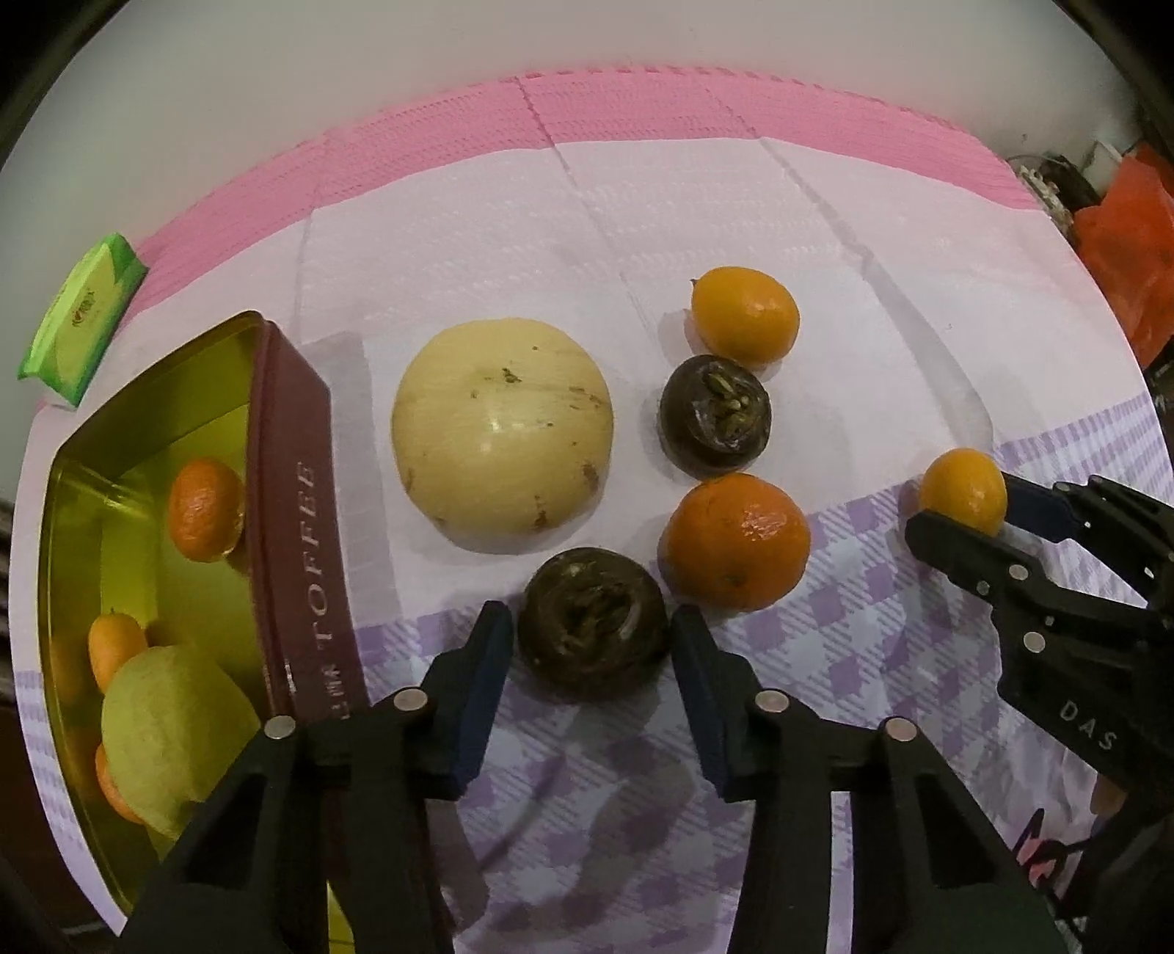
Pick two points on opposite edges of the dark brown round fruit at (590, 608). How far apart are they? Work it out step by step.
Physical span ≈ 4.2 cm
Edges: (587, 548), (597, 699)
Span in the image = √((597 − 587)² + (699 − 548)²) = 151 px
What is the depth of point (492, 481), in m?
0.106
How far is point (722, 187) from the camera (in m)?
0.201
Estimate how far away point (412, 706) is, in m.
0.073
